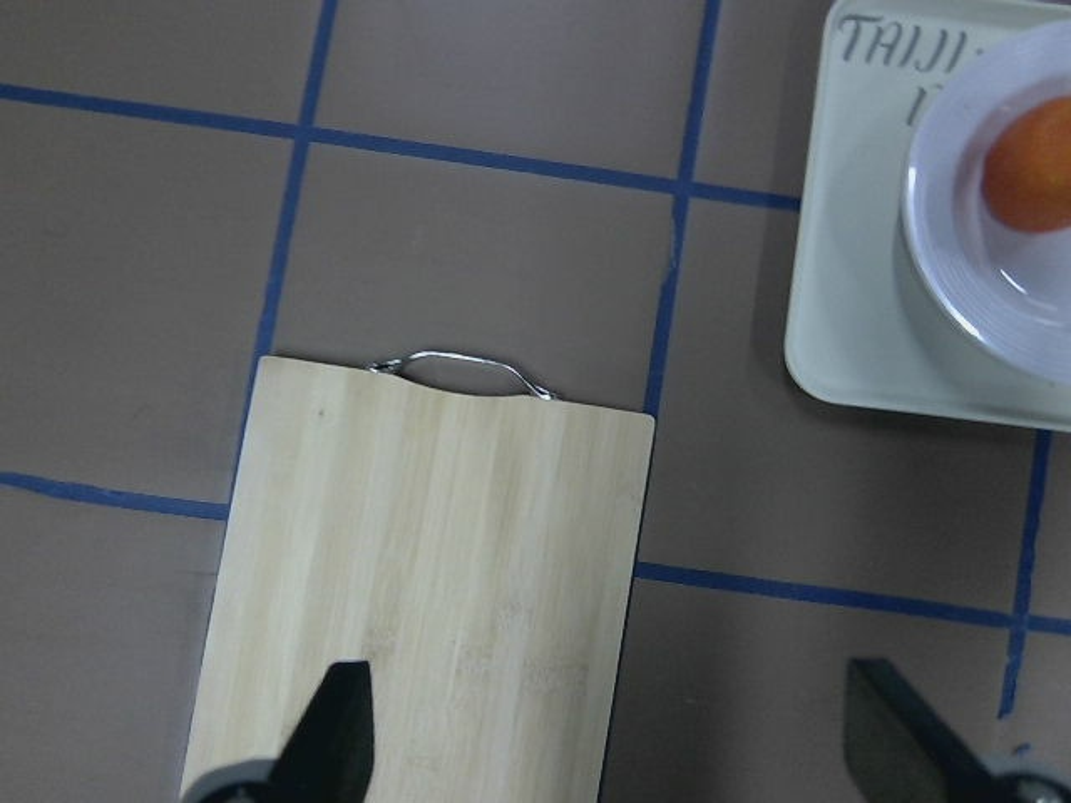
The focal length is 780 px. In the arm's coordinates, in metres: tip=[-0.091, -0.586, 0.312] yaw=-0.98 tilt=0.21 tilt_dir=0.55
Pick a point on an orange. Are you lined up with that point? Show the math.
Orange: at (1028, 159)
Going straight down, the gripper lands at: (562, 549)
Error right in the image ≈ 0.268 m
Error up in the image ≈ 0.216 m
Image right, in the arm's axes = (cos(yaw), sin(yaw)) = (cos(-0.98), sin(-0.98)) = (0.557, -0.830)
Image up, in the arm's axes = (-sin(yaw), cos(yaw)) = (0.830, 0.557)
Move = error right × image right + error up × image up = 0.268 × (0.557, -0.830) + 0.216 × (0.830, 0.557) = (0.329, -0.102) m
Goal = tip + move = (-0.091, -0.586) + (0.329, -0.102) = (0.238, -0.688) m
Distance to move = √(0.329² + (-0.102)²) = 0.344 m
Lined up (within 0.02 m)? 0.344 ≥ 0.02, so no
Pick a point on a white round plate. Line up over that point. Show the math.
White round plate: at (998, 280)
Going straight down, the gripper lands at: (562, 549)
Error right in the image ≈ 0.273 m
Error up in the image ≈ 0.159 m
Image right, in the arm's axes = (cos(yaw), sin(yaw)) = (cos(-0.98), sin(-0.98)) = (0.557, -0.830)
Image up, in the arm's axes = (-sin(yaw), cos(yaw)) = (0.830, 0.557)
Move = error right × image right + error up × image up = 0.273 × (0.557, -0.830) + 0.159 × (0.830, 0.557) = (0.284, -0.138) m
Goal = tip + move = (-0.091, -0.586) + (0.284, -0.138) = (0.193, -0.724) m
Distance to move = √(0.284² + (-0.138)²) = 0.316 m
Lined up to begin with (within 0.02 m)? 0.316 ≥ 0.02, so no
